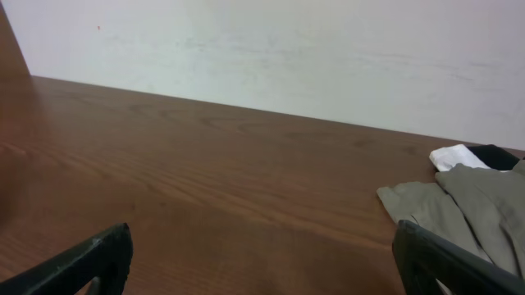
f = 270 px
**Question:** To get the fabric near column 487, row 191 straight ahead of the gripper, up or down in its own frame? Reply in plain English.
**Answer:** It's down in the gripper's frame.

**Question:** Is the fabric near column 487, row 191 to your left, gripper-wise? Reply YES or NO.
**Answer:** NO

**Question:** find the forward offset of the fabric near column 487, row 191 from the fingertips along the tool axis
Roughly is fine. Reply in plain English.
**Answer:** Approximately 19 cm.

